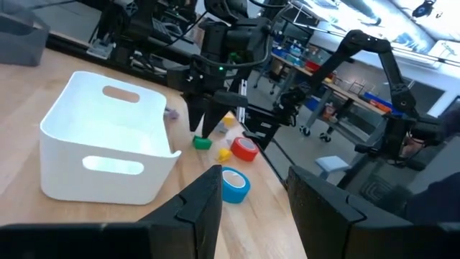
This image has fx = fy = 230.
[request] I need the width of the red roll at pixel (245, 150). I need it in cm.
[reply] 6.0
[request] Could you estimate how far the red roll at pixel (245, 150) is from the camera? I need it in cm.
[reply] 51.2
[request] Estimate depth: the blue tape roll at pixel (237, 184). I need it in cm.
[reply] 38.0
